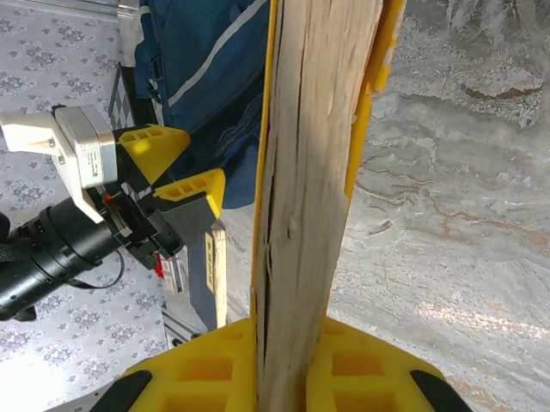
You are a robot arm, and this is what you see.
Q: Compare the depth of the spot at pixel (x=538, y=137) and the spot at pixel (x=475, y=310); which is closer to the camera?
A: the spot at pixel (x=538, y=137)
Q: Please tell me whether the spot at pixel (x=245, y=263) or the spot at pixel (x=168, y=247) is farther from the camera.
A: the spot at pixel (x=245, y=263)
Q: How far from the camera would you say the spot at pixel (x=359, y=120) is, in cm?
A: 5.9 cm
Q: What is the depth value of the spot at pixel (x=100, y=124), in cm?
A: 21.7 cm
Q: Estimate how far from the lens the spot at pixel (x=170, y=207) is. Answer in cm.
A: 24.9 cm
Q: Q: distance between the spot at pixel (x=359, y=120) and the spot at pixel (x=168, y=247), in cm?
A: 25.0 cm
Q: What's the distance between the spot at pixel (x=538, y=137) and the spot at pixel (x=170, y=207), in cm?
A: 23.1 cm
